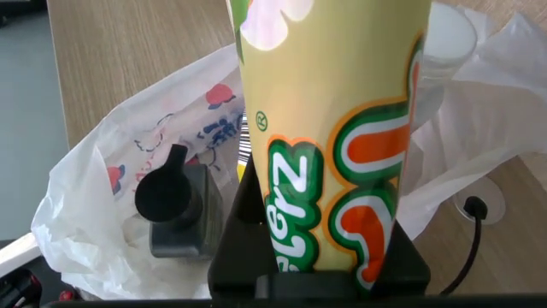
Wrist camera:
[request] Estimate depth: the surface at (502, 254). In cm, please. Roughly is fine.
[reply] 29cm.
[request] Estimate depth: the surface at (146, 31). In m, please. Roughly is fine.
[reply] 0.37m.
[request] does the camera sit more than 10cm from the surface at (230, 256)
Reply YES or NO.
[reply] NO.
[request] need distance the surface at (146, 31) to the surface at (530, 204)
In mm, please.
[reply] 510mm.
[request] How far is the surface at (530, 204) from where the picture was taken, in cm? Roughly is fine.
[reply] 31cm.
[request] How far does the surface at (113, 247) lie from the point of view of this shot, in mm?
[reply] 196mm.
